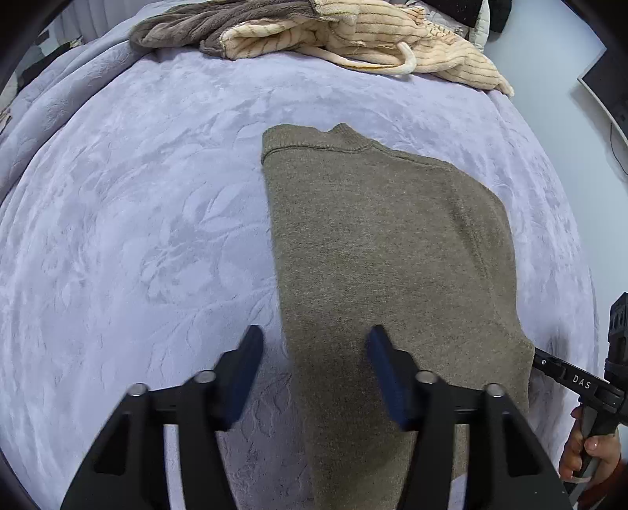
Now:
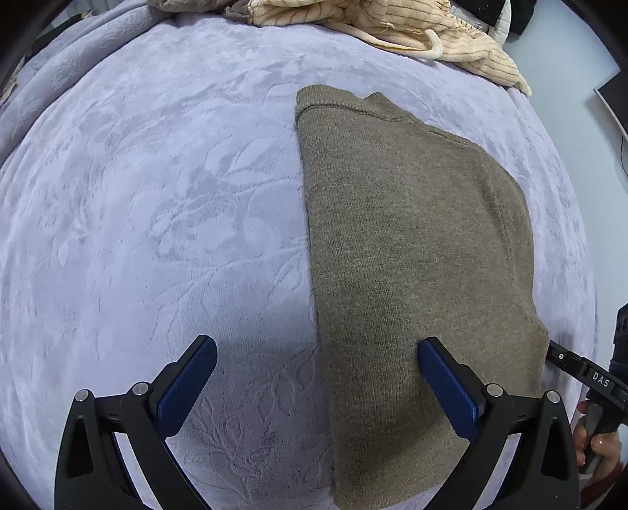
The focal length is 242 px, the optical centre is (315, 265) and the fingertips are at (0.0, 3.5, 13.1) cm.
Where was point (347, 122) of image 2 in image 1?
[307, 163]
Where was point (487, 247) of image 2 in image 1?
[456, 271]
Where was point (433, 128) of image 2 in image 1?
[400, 153]
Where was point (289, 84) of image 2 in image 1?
[257, 124]
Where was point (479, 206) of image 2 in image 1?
[448, 229]
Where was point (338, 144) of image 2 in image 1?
[297, 188]
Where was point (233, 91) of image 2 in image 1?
[205, 135]
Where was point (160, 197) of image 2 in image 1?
[146, 245]
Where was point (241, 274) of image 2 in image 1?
[219, 314]
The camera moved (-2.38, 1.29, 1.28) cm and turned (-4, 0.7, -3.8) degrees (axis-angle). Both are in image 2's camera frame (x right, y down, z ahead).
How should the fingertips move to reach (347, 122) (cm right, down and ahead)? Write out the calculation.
Match in image 1: (307, 163)
Lens distortion: too large to triangulate
Depth: about 14.2 cm
Right of the camera: about 2.2 cm
Down from the camera: about -9.7 cm
From the fingertips = (right, down, depth) - fingertips = (2.2, -9.7, 14.2) - (0.0, 3.5, 13.1) = (2.2, -13.2, 1.1) cm
Between the fingers? no
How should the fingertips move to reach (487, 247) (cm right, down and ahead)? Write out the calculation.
Match in image 1: (456, 271)
Lens distortion: too large to triangulate
Depth: about 14.5 cm
Right of the camera: about 12.6 cm
Down from the camera: about -1.4 cm
From the fingertips = (right, down, depth) - fingertips = (12.6, -1.4, 14.5) - (0.0, 3.5, 13.1) = (12.6, -4.9, 1.4) cm
Between the fingers? no
